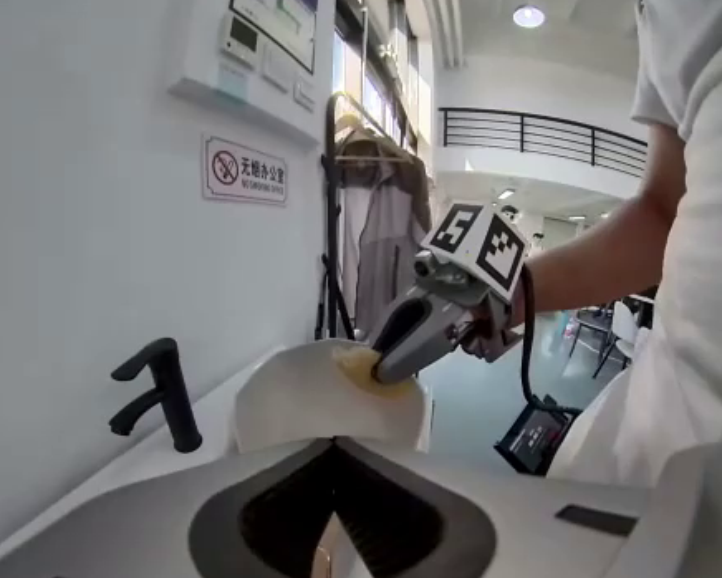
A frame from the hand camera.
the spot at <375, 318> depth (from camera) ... 1041 mm
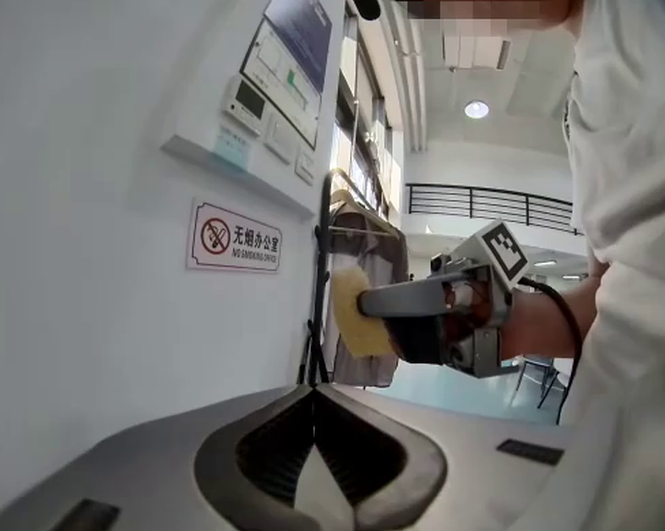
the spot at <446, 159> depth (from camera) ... 4358 mm
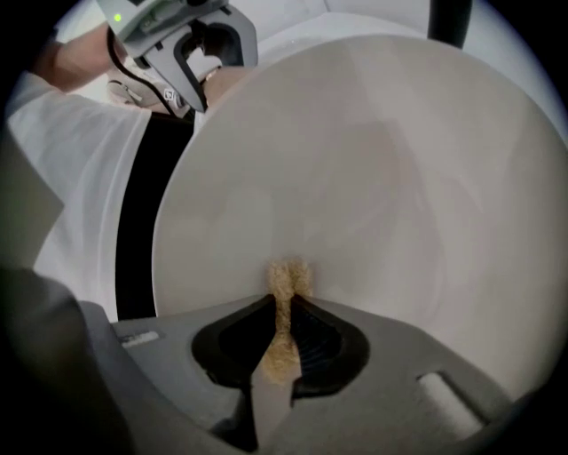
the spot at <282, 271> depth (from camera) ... 114 mm
